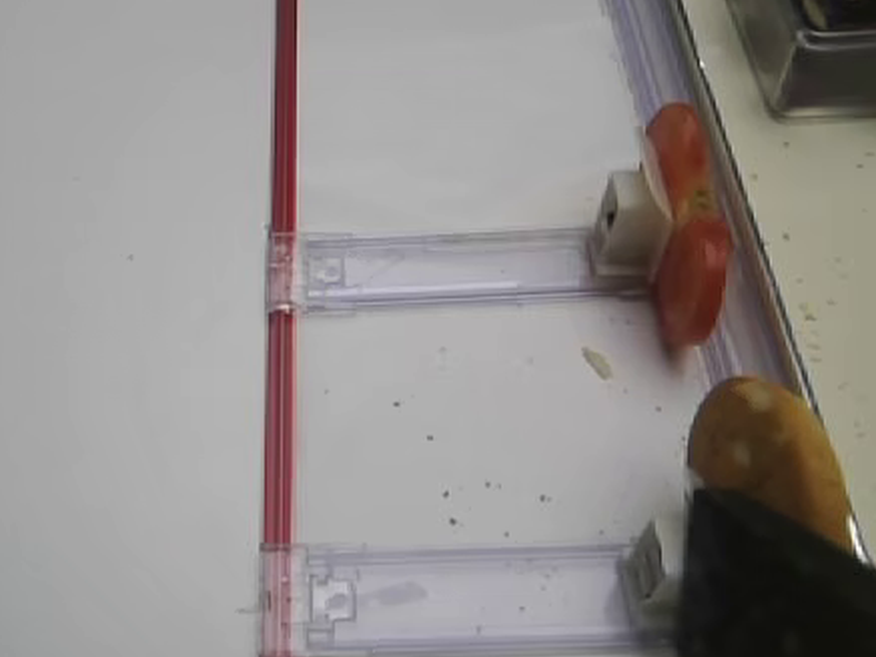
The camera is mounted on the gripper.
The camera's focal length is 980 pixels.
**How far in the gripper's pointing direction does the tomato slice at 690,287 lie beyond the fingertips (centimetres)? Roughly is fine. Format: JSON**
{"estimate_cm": 20}

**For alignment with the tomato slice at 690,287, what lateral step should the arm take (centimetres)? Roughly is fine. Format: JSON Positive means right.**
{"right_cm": 13}

